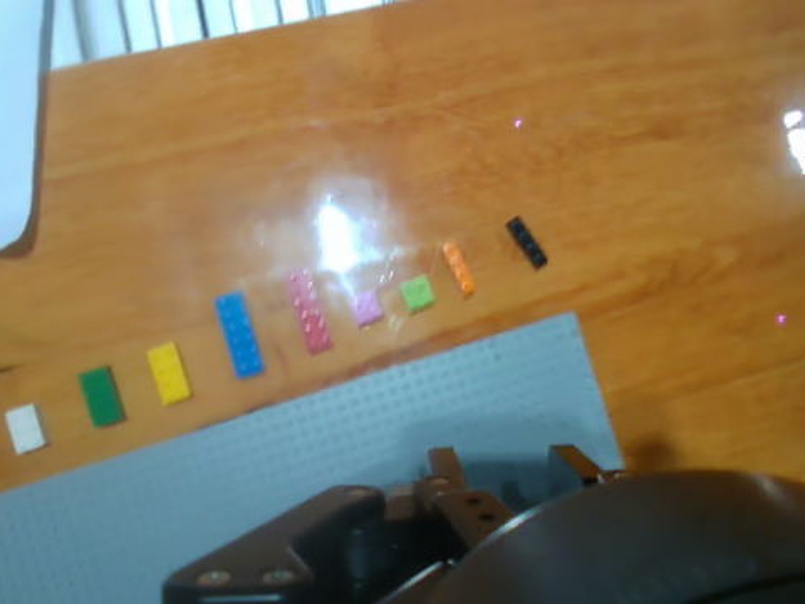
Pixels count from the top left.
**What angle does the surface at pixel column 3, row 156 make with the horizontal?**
Around 3 degrees

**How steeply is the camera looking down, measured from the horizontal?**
Around 86 degrees

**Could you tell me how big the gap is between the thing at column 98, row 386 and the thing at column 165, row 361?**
Around 0.022 m

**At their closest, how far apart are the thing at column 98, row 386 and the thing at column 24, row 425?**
Around 0.027 m

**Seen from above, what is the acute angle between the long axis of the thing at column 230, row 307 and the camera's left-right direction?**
Around 72 degrees

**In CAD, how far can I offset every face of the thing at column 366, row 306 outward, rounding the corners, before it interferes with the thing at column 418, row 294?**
Around 0.014 m

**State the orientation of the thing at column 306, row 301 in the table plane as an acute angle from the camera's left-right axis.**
Around 71 degrees

